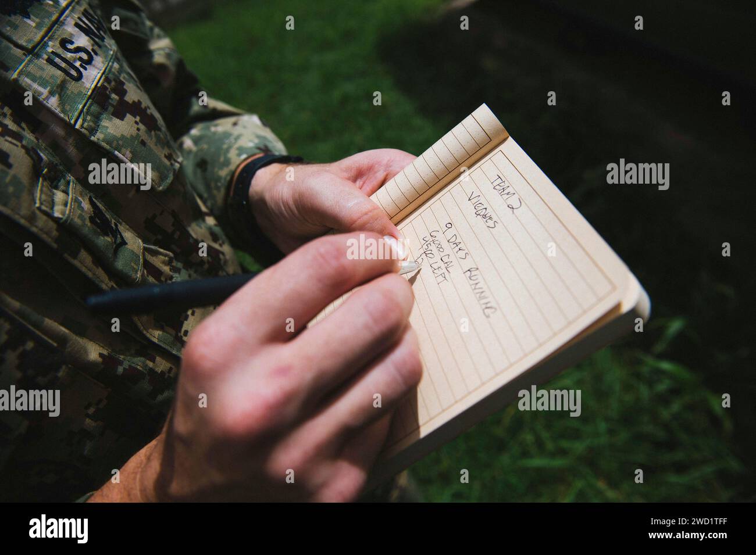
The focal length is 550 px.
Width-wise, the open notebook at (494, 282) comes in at 105 millimeters.
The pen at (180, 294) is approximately 10 millimeters in width.
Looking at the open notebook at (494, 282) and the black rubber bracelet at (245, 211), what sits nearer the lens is the open notebook.
